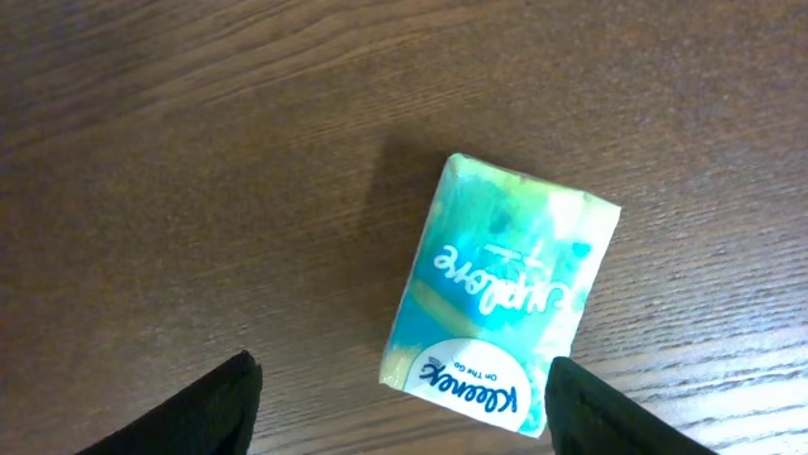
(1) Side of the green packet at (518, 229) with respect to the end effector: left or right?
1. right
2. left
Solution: 1
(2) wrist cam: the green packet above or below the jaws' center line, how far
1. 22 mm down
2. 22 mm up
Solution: 2
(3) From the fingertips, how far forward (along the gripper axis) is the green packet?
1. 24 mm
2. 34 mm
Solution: 2
